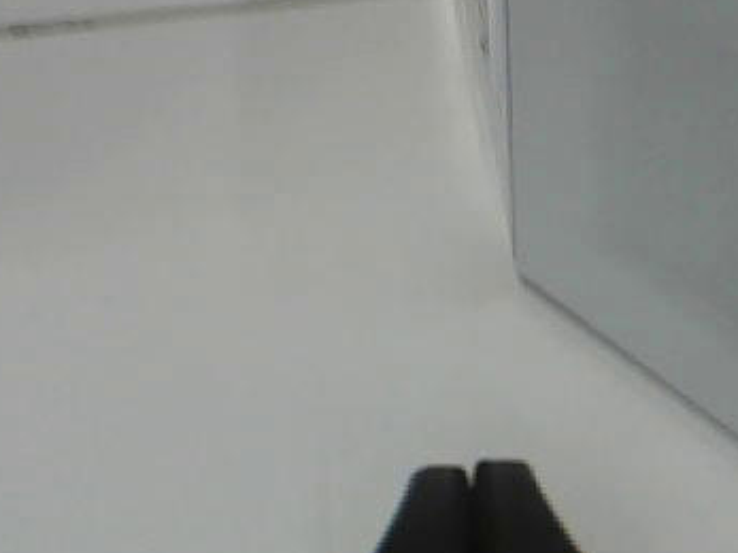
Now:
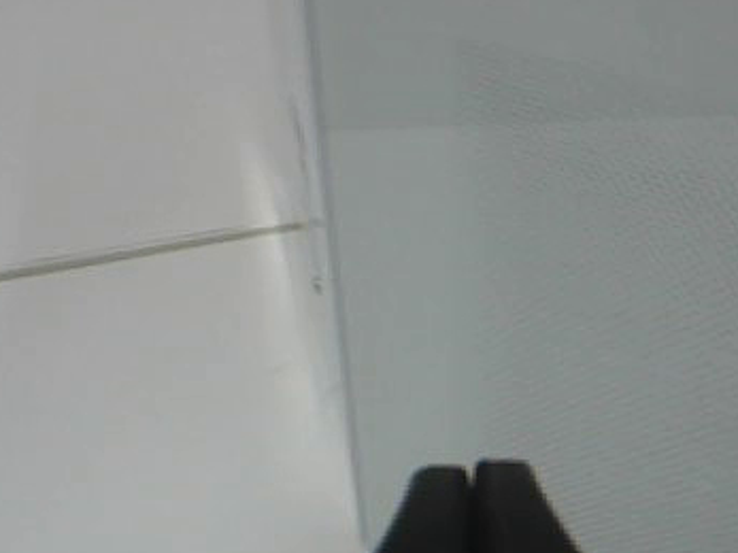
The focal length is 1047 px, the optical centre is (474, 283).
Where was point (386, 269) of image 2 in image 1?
[554, 67]
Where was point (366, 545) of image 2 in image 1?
[516, 256]
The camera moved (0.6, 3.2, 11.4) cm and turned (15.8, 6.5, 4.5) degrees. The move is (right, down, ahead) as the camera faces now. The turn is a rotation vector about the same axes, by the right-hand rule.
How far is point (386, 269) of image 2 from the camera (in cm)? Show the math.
In image 1: (554, 67)
Lens distortion: small
With the camera's turn undone = (554, 67) rotated by (-15.8, -6.5, -4.5) degrees = (428, 358)
Parallax in y = 358 - 269 = 89 px
Pixels from centre = 358 - 283 = 75 px
Depth = (focal length * move down - pixels from centre * move ahead) / parallax = (1047 * 3.2 - 75 * 11.4) / 89 = (3350.4 - 855) / 89 = 2495.4 / 89 = 28.0 cm
